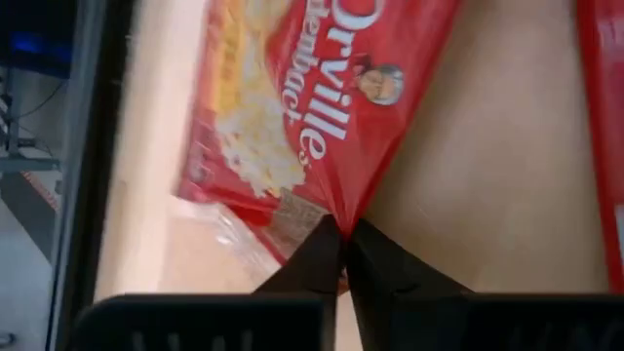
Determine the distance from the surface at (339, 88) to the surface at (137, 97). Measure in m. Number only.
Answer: 0.140
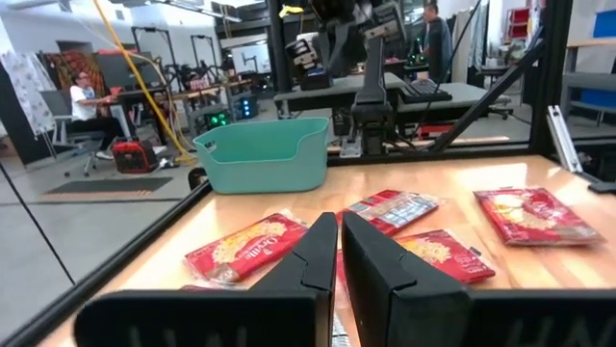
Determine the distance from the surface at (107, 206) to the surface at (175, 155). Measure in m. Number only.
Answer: 1.291
